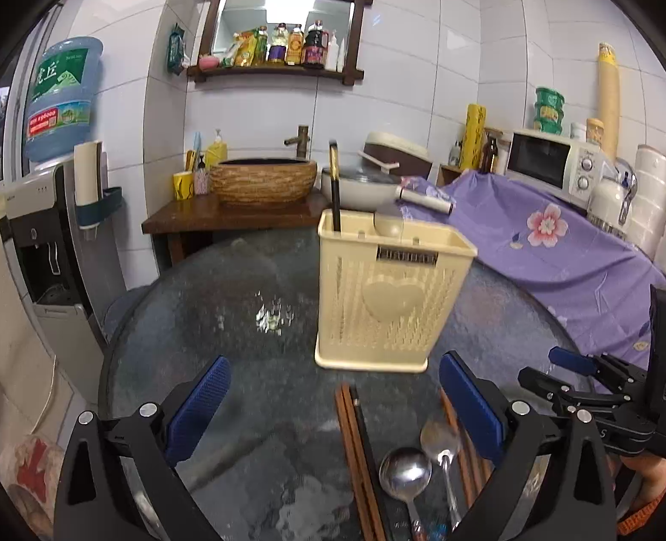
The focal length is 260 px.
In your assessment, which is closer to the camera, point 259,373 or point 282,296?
point 259,373

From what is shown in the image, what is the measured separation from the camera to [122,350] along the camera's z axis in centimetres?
24.9

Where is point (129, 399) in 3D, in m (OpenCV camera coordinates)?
(-0.222, 0.137, 0.192)

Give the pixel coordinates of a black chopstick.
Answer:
(335,185)

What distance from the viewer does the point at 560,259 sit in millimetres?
572

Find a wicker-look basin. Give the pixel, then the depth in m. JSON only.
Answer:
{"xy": [264, 181], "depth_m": 0.730}

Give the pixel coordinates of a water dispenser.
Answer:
(42, 232)

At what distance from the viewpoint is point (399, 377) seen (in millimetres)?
276

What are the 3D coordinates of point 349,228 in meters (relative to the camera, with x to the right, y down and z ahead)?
(0.017, -0.044, 0.271)

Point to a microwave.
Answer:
[553,168]

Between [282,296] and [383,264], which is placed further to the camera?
[282,296]

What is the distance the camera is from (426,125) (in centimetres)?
114.3

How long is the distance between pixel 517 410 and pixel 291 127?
4.013 ft

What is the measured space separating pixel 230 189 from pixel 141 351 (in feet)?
1.994

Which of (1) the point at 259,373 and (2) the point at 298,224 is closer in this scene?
(1) the point at 259,373

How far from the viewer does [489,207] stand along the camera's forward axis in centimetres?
88.6

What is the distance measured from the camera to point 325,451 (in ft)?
0.628

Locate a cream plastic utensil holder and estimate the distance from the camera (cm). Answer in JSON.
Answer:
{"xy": [387, 291], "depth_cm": 22.9}

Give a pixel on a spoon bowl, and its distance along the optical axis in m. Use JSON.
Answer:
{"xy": [389, 225], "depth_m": 0.254}

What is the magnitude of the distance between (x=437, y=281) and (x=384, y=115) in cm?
116.3

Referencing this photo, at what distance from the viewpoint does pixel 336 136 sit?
1103mm

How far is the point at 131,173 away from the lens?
62.1 cm

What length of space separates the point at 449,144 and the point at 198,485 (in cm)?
157.2
